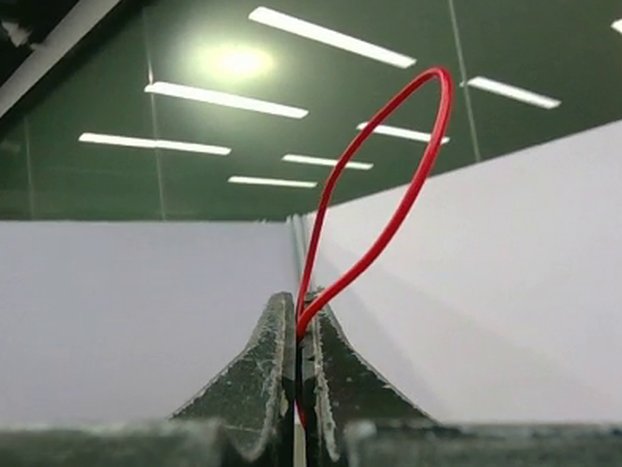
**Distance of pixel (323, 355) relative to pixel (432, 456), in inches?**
about 2.8 inches

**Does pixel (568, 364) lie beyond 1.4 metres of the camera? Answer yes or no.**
no

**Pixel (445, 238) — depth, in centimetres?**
about 99.7 centimetres

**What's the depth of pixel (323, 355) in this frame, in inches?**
about 4.1 inches

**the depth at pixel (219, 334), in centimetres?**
about 116.2 centimetres

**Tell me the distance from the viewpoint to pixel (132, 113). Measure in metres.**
about 2.121 metres

